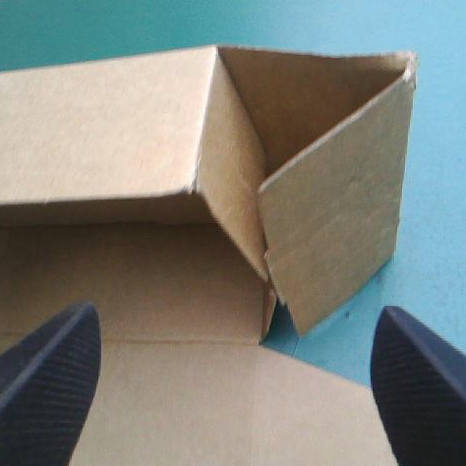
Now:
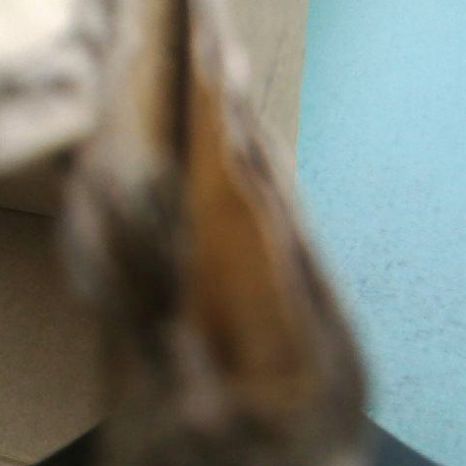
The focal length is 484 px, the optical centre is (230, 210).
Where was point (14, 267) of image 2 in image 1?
[107, 246]
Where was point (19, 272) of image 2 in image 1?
[110, 248]
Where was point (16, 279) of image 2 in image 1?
[110, 251]
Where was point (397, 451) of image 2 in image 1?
on the gripper
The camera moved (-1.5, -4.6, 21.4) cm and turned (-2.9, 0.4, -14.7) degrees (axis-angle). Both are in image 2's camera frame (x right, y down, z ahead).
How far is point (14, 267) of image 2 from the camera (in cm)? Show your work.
In image 1: (107, 246)
Lens distortion: small
Corrected for the turn = (107, 246) rotated by (2.9, -0.4, 14.7) degrees = (102, 189)
Parallax in x = 102 - 14 = 88 px
Pixels from centre = 102 - 230 = -128 px
Depth = (focal length · move right - pixels from centre · move ahead) / parallax = (484 · (-1.5) - (-128) · 21.4) / 88 = (-726 - (-2739.2)) / 88 = 2013.2 / 88 = 22.9 cm
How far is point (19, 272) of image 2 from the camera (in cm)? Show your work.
In image 1: (110, 248)
Lens distortion: small
Corrected for the turn = (110, 248) rotated by (2.9, -0.4, 14.7) degrees = (104, 192)
Parallax in x = 104 - 19 = 85 px
Pixels from centre = 104 - 230 = -126 px
Depth = (focal length · move right - pixels from centre · move ahead) / parallax = (484 · (-1.5) - (-126) · 21.4) / 85 = (-726 - (-2696.4)) / 85 = 1970.4 / 85 = 23.2 cm
